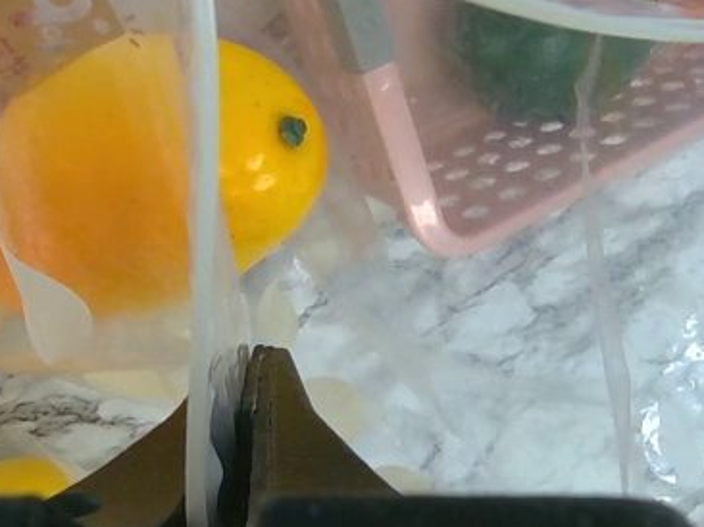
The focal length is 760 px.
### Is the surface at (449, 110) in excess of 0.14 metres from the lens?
Yes

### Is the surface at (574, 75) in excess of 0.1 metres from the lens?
Yes

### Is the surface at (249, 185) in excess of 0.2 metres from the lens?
No

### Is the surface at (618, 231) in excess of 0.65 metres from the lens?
No

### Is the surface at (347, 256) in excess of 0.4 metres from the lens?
No

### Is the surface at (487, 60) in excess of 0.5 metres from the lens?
No

